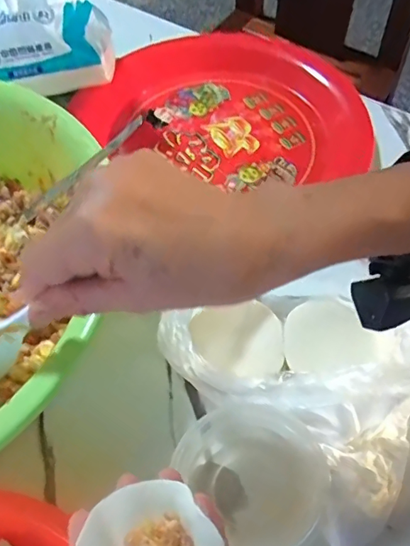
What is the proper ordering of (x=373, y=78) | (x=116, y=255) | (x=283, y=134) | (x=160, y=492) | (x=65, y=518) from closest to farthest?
(x=116, y=255), (x=160, y=492), (x=65, y=518), (x=283, y=134), (x=373, y=78)

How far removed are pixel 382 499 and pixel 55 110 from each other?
1.233 feet

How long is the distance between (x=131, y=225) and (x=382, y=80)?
968 mm

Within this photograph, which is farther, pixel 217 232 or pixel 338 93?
pixel 338 93

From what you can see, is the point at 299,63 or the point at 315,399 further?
the point at 299,63

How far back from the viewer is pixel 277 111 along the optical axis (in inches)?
20.80

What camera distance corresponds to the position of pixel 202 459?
33.5 centimetres

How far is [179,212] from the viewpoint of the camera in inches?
8.52

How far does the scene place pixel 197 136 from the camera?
1.685ft

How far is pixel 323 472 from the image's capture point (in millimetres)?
307

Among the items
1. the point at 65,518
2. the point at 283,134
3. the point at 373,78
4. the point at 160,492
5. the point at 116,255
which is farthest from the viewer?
the point at 373,78

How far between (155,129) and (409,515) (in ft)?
1.413

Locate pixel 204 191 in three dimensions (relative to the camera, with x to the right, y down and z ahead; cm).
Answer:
(0.1, -3.6, 22.8)

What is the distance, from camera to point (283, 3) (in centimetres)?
98.1

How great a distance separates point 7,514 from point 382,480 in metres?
0.253

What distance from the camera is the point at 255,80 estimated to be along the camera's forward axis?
553 millimetres

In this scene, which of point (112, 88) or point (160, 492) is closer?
point (160, 492)

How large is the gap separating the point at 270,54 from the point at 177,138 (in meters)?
0.151

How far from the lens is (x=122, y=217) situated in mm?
208

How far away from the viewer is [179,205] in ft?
0.714

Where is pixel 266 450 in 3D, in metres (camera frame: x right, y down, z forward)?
(0.045, 0.130, 0.328)

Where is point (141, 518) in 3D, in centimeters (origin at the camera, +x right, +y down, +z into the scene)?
(-3.1, 12.1, 22.4)

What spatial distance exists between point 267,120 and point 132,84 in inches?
5.88
